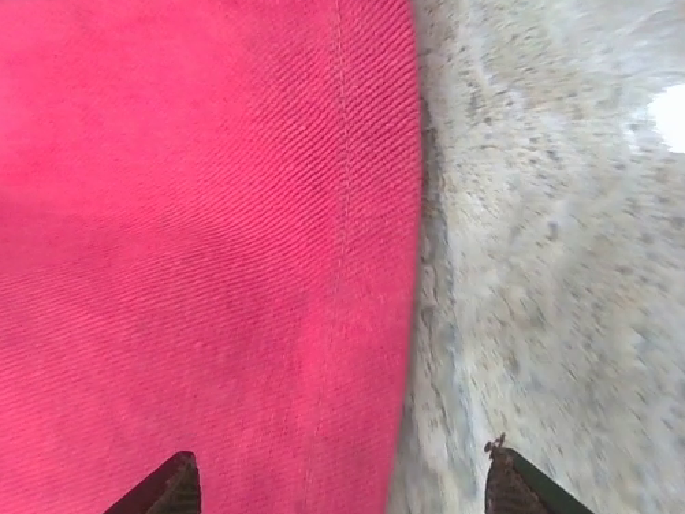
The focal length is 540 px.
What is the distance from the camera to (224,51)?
127 mm

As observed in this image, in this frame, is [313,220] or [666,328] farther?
[313,220]

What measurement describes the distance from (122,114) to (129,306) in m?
0.051

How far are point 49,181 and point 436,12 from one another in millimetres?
110

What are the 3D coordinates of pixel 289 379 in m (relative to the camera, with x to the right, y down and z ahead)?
(-0.012, 0.028, 0.121)

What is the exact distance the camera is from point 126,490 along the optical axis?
4.64 inches

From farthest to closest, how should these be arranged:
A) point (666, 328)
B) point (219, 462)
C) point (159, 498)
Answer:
1. point (219, 462)
2. point (666, 328)
3. point (159, 498)

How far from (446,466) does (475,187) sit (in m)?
0.062

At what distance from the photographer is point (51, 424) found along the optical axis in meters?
0.121

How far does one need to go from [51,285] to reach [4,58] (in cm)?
6.9

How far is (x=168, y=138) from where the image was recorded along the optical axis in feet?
0.445

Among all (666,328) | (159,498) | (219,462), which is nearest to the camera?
(159,498)

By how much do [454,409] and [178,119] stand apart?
0.096 m

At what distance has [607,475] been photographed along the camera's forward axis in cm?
10.3

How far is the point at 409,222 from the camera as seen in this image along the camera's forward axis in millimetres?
112

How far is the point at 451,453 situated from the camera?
11.8 centimetres

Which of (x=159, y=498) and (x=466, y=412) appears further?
(x=466, y=412)

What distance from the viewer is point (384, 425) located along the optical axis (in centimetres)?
11.7

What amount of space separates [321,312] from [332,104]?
0.045m

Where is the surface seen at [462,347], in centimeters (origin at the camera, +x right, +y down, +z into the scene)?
(2.6, 2.0, 11.5)

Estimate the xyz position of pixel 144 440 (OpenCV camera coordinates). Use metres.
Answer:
(-0.046, 0.042, 0.120)

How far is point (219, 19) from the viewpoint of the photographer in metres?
0.127

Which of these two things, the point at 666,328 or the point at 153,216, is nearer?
the point at 666,328
